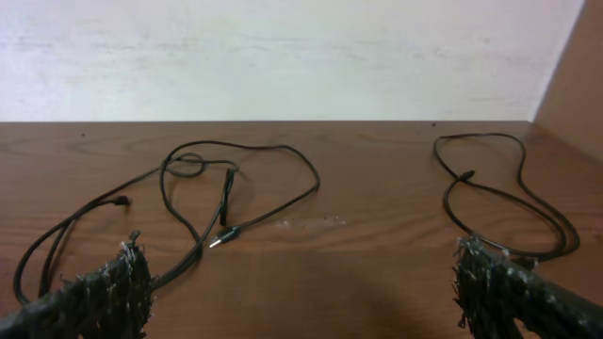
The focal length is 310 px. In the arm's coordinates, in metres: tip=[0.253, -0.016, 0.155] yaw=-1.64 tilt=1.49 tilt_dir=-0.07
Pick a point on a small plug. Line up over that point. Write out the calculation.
Small plug: at (227, 234)
Going straight down, the gripper lands: below the image
Error right in the image ≈ -0.078 m
Error up in the image ≈ 0.190 m
Image right, in the arm's axes = (cos(yaw), sin(yaw)) = (cos(-1.64), sin(-1.64)) = (-0.069, -0.998)
Image up, in the arm's axes = (-sin(yaw), cos(yaw)) = (0.998, -0.069)
Move = error right × image right + error up × image up = -0.078 × (-0.069, -0.998) + 0.190 × (0.998, -0.069) = (0.195, 0.065) m
New position = tip + move = (0.253, -0.016) + (0.195, 0.065) = (0.448, 0.049) m
Length of the move = √(0.195² + 0.065²) = 0.206 m
Lined up before moving (within 0.02 m)? 0.206 ≥ 0.02, so no
